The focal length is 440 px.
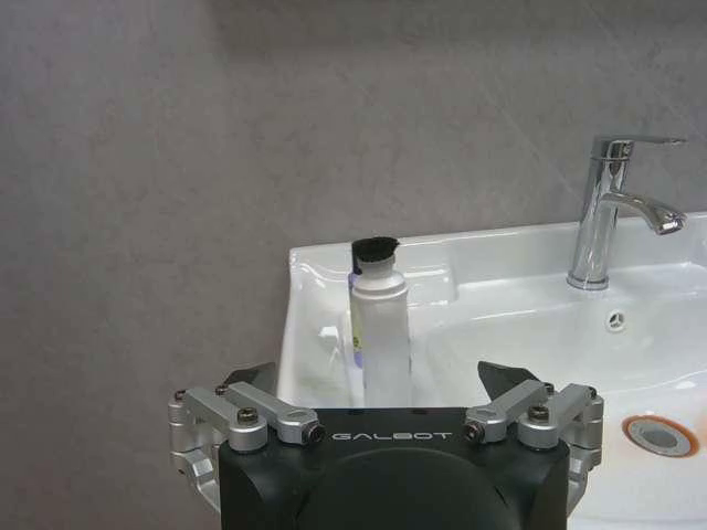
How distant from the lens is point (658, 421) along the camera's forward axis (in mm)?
505

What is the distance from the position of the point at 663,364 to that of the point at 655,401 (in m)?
0.05

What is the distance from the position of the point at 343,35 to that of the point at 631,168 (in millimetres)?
438

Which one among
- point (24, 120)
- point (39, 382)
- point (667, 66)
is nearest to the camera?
point (24, 120)

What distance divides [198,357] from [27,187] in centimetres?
30.9

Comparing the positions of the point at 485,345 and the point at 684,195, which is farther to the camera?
the point at 684,195

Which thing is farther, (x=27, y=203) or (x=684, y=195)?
(x=684, y=195)

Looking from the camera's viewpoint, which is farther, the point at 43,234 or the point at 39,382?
the point at 39,382

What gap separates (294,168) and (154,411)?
1.402 ft

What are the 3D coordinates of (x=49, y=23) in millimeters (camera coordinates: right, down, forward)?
(-344, -277, 486)

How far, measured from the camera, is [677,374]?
0.54 m

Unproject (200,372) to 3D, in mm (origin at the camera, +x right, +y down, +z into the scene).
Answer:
(-231, 153, 646)

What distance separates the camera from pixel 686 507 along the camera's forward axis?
0.41 metres

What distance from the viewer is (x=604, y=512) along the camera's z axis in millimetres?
415

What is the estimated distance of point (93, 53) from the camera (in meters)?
0.50

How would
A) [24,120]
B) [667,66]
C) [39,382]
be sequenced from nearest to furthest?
1. [24,120]
2. [667,66]
3. [39,382]

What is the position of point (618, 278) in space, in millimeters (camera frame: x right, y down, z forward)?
(362, 12, 595)

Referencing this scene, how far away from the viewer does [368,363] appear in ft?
1.04

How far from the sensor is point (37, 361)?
615mm

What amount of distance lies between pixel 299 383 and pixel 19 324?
0.49 m

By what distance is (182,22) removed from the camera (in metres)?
0.50

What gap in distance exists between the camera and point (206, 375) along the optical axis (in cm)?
64.9

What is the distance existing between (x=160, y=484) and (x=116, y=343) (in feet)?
0.85
